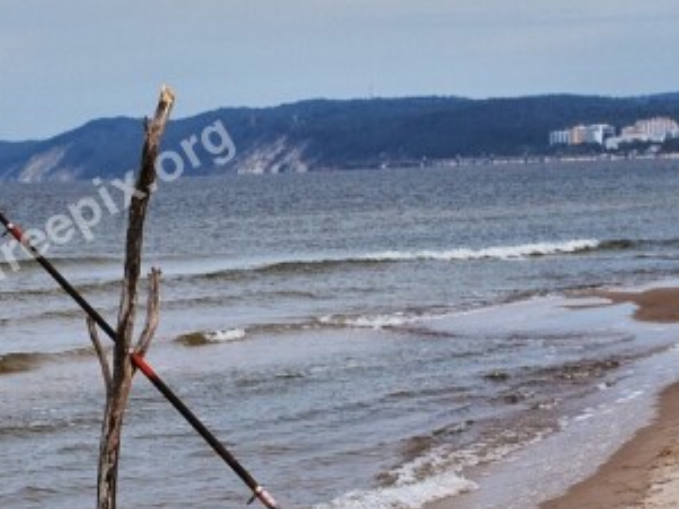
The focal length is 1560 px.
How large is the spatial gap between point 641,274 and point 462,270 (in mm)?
6315

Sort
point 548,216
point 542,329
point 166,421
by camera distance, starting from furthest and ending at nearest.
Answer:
point 548,216 → point 542,329 → point 166,421

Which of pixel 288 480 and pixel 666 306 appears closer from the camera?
pixel 288 480

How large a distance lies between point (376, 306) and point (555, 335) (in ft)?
28.1

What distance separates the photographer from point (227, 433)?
64.4 feet

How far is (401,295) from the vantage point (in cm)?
4057

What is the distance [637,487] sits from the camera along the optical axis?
14491 millimetres

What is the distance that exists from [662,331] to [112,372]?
22938mm

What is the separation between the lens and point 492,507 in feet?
48.3

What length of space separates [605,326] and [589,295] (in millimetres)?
7604

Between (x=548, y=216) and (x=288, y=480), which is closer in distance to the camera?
(x=288, y=480)

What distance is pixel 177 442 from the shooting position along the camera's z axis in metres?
19.1

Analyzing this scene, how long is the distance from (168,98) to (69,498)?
9.95 m

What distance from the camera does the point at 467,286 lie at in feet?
140

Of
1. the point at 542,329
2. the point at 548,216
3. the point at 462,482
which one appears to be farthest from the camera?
the point at 548,216

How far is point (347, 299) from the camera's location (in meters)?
39.5

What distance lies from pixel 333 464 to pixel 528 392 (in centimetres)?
581

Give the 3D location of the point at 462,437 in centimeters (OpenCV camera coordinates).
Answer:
(145, 218, 1875)

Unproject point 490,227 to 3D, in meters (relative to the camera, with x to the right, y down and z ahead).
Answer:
(6.81, -1.23, 72.49)

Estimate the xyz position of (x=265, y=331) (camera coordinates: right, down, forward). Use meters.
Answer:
(-1.53, 1.60, 32.29)

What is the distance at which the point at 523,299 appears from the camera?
3825 centimetres

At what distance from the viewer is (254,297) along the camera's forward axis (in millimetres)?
40650
